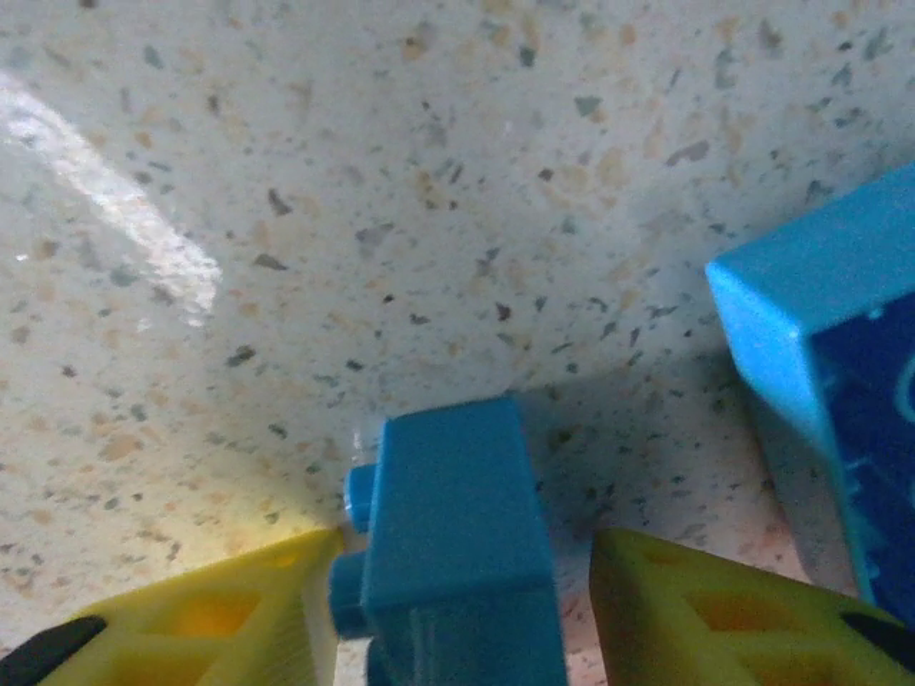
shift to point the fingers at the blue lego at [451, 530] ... left by 0.1 inches, up by 1.1 inches
